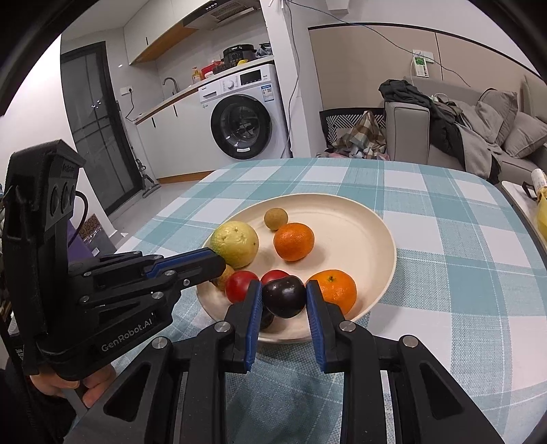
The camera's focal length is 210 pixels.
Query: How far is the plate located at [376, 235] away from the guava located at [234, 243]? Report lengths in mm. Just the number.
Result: 139
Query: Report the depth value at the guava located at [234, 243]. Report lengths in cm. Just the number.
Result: 18.9
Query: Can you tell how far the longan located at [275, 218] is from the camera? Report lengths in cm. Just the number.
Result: 24.1
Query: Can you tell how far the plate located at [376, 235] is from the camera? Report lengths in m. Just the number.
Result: 0.198
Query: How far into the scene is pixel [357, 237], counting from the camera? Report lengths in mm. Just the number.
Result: 216
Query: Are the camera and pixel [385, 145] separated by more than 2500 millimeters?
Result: no
